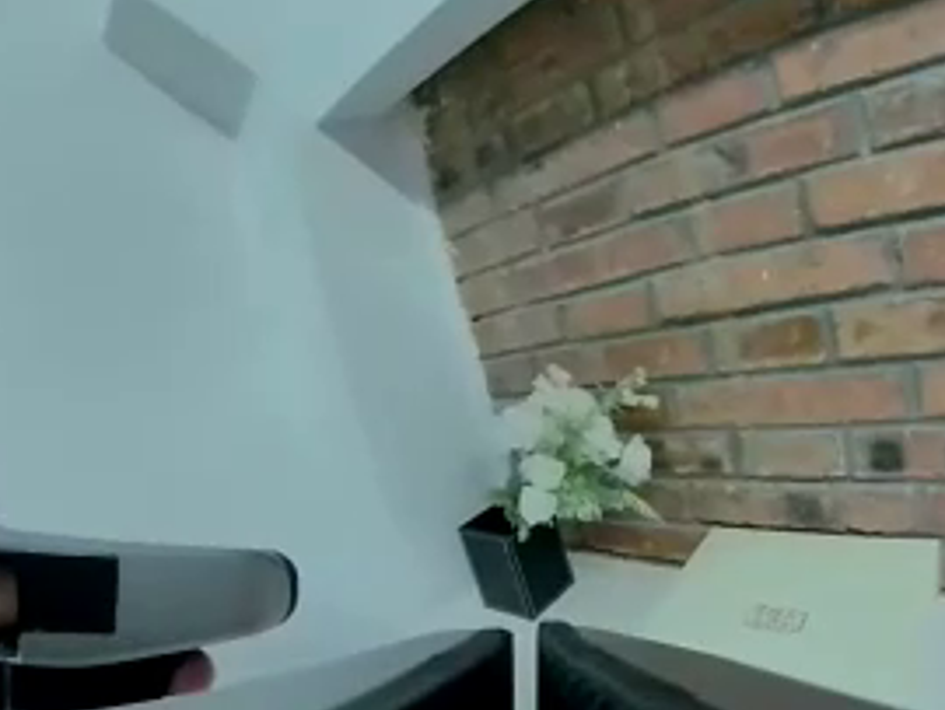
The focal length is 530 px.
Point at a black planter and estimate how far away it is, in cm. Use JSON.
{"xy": [523, 575], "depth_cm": 60.3}
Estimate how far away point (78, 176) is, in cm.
50.7
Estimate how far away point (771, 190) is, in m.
0.467
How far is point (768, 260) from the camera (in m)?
0.484
